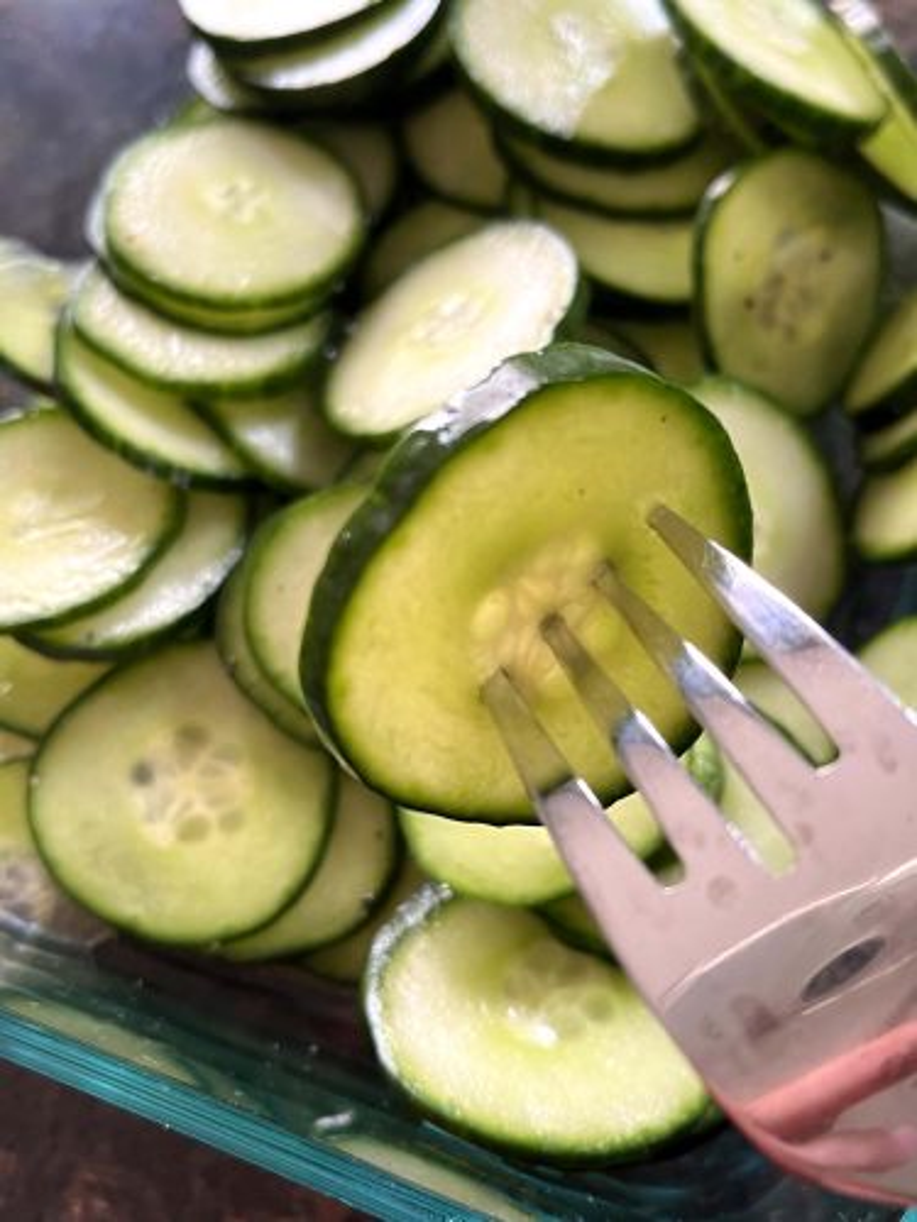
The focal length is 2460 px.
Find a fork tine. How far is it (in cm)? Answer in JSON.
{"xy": [722, 709], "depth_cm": 21.7}
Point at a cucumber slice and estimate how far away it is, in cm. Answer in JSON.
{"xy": [514, 575], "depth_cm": 22.3}
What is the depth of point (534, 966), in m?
0.278
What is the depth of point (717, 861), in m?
0.212
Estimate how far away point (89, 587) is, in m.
0.291
